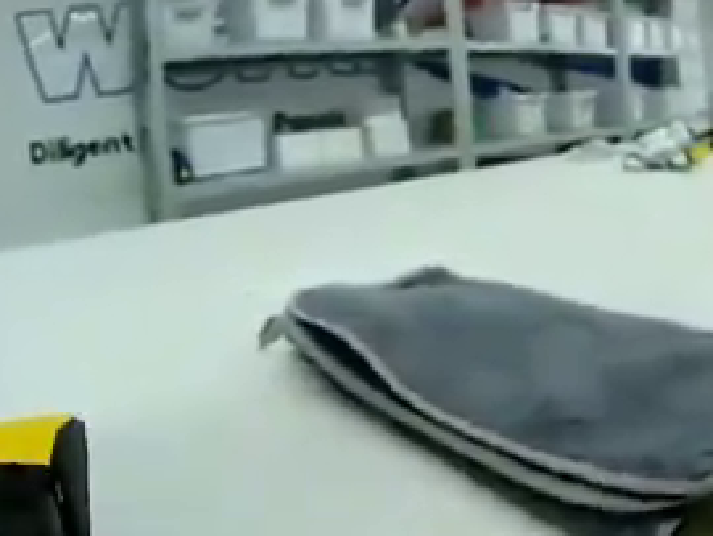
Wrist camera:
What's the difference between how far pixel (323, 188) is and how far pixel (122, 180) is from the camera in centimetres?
49 cm

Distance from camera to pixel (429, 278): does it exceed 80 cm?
No

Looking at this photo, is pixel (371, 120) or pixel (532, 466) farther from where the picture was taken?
Pixel (371, 120)

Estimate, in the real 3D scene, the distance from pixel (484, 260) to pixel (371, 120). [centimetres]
230 cm

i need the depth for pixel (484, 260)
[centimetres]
63 cm

